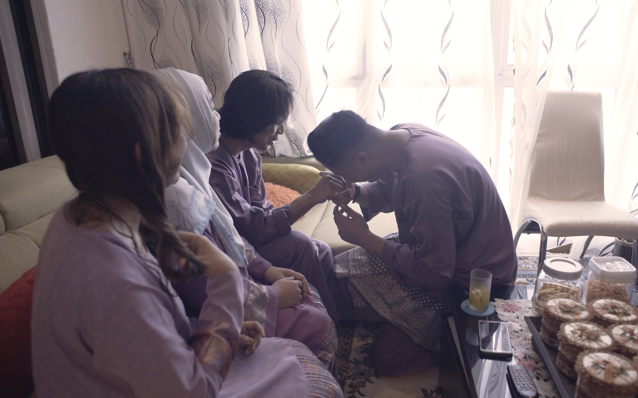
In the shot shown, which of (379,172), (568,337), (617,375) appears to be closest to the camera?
(617,375)

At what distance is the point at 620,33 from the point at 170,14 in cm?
275

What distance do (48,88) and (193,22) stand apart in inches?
38.7

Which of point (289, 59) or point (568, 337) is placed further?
point (289, 59)

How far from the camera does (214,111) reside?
1.31m

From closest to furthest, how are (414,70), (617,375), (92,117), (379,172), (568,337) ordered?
(92,117) → (617,375) → (568,337) → (379,172) → (414,70)

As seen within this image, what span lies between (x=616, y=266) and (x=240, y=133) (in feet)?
4.21

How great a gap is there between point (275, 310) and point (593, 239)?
2303 mm

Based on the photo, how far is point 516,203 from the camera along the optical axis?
8.54ft

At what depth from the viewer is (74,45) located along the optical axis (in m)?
2.17

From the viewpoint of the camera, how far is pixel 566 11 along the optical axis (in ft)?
7.36

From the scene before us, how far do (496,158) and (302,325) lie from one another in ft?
6.30

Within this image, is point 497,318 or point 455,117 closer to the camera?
point 497,318

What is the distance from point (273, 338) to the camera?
105 centimetres

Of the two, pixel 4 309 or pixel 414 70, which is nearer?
pixel 4 309

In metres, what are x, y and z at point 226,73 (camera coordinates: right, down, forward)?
(-0.60, -0.82, 2.58)

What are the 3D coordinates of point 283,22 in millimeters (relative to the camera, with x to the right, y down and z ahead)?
(-222, -1111, 2496)

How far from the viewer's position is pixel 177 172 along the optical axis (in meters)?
0.79

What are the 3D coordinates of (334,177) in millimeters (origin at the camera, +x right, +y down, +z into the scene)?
(65, -94, 1714)

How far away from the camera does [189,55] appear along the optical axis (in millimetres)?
2625

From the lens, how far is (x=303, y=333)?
4.11 feet

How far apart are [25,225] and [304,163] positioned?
5.38 ft

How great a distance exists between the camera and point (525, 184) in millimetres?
2338
